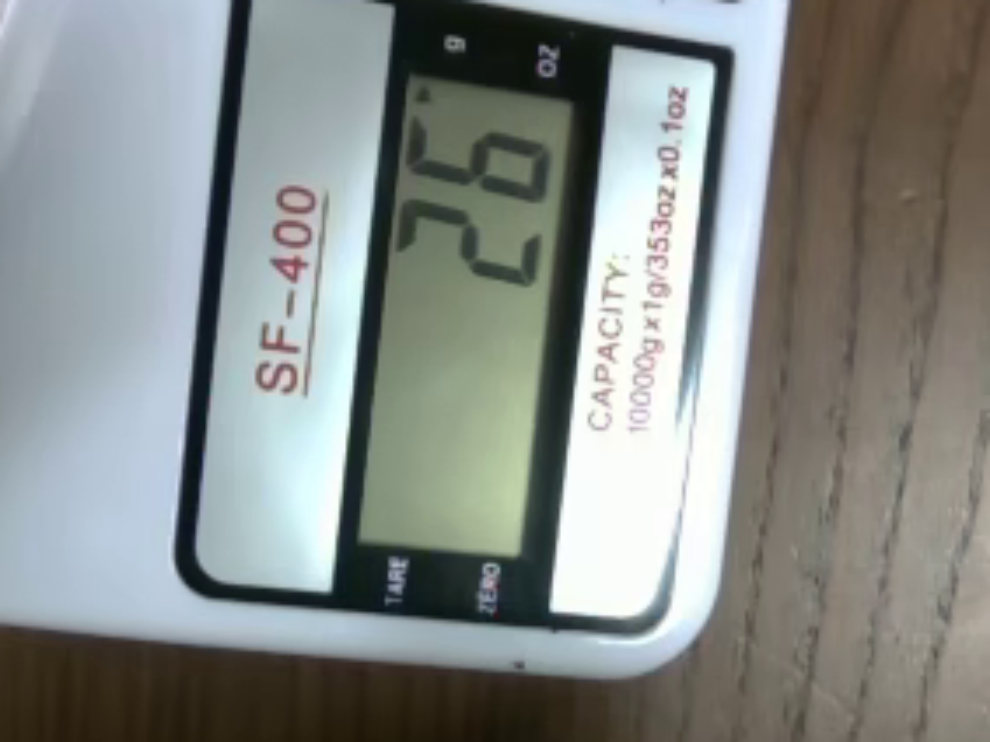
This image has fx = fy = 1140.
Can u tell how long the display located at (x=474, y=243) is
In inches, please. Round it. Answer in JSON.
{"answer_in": 2}

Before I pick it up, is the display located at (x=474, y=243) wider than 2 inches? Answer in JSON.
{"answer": false}

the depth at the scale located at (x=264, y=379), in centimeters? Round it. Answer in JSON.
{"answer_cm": 12}

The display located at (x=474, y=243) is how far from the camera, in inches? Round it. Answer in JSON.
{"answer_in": 5}

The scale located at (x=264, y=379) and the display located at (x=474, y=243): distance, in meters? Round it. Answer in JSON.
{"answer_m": 0.03}

